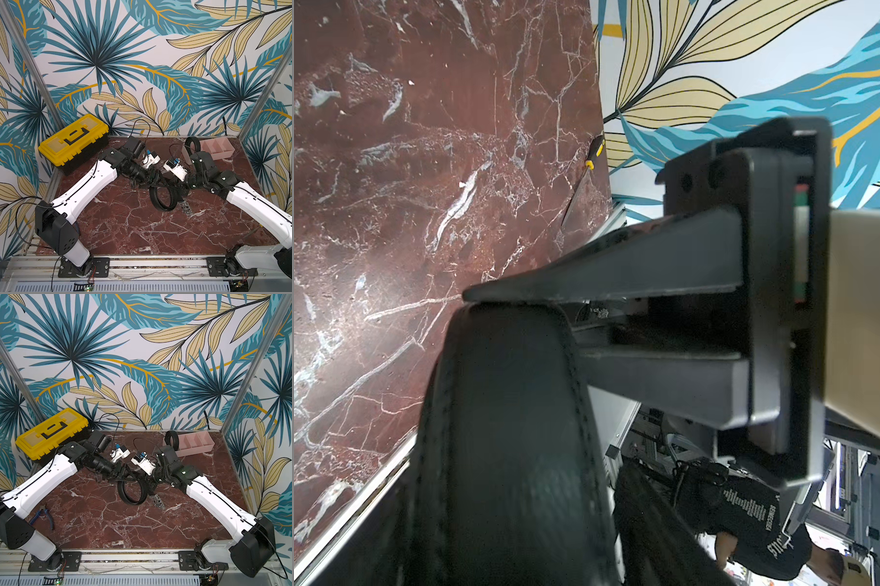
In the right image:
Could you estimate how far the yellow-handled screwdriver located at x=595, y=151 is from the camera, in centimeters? Roughly 59.1cm
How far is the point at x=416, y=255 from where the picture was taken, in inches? Roughly 12.2in
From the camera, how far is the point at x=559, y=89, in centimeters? Roughly 48.3cm
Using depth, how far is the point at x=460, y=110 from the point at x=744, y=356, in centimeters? Roughly 35.5cm
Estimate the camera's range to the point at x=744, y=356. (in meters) Roughly 0.104m
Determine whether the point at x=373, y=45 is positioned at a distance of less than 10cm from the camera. No
